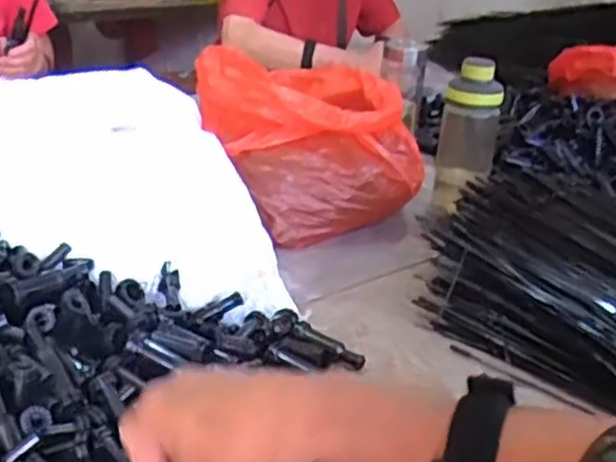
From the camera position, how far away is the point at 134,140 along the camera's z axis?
76.4 centimetres

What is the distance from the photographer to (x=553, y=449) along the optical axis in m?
0.292

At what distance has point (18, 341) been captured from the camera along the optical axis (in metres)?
0.503

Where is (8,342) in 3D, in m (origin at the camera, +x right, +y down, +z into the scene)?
(-0.197, 0.073, 0.497)

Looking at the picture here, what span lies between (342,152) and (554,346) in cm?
33.7

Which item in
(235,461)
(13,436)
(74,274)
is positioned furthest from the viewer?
(74,274)

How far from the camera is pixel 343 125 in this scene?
0.862 metres

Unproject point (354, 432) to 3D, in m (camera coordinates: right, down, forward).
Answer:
(0.020, 0.085, 0.322)

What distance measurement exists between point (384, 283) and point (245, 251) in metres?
0.169

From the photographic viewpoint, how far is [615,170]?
1157mm

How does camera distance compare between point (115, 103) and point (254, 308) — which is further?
point (115, 103)

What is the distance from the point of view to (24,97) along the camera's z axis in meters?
0.759

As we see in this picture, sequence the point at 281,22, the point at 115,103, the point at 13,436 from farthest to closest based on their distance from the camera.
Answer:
the point at 281,22 > the point at 115,103 > the point at 13,436

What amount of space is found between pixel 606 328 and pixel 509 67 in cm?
132.8

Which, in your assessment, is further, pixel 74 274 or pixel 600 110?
pixel 600 110

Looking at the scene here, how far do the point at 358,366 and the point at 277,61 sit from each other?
1.022m

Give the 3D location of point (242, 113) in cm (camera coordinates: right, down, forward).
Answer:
(-7.7, -13.8, 89.3)

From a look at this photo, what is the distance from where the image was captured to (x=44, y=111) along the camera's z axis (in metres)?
0.760

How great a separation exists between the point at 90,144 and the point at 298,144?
0.236m

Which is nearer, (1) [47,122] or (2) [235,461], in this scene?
(2) [235,461]

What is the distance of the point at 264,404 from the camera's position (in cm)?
33.8

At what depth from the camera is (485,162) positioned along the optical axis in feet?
3.320

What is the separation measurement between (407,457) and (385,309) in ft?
1.480
